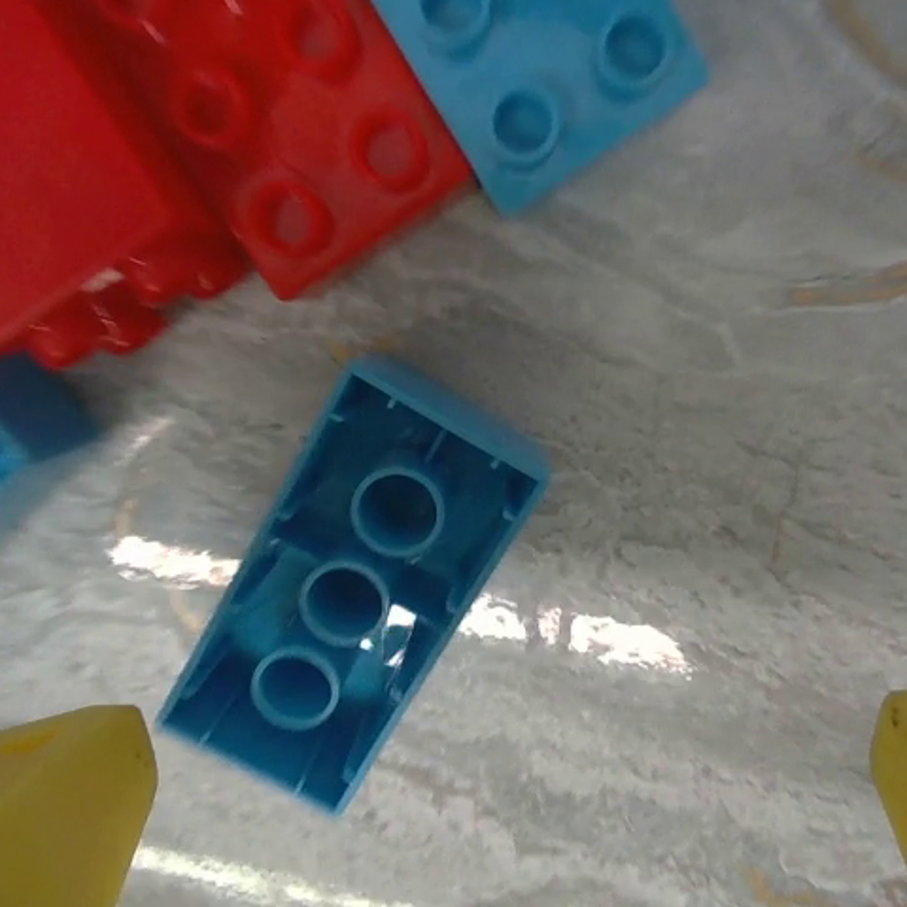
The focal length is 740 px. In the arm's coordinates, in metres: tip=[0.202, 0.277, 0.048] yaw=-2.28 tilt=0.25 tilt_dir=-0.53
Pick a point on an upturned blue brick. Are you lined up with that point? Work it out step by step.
Upturned blue brick: at (350, 607)
Spot straight below the gripper: (520, 613)
Gap right in the picture: about -0.026 m
Gap up in the picture: about 0.008 m
Picture right, in the arm's axes = (cos(yaw), sin(yaw)) = (cos(-2.28), sin(-2.28)) = (-0.651, -0.759)
Picture up, in the arm's axes = (-sin(yaw), cos(yaw)) = (0.759, -0.651)
Move = gap right * picture right + gap up * picture up = -0.026 * (-0.651, -0.759) + 0.008 * (0.759, -0.651) = (0.023, 0.015) m
Goal = tip + move = (0.202, 0.277) + (0.023, 0.015) = (0.225, 0.292) m
Length of the move = sqrt(0.023^2 + 0.015^2) = 0.027 m
Lined up (within 0.02 m)? 0.027 >= 0.02, so no
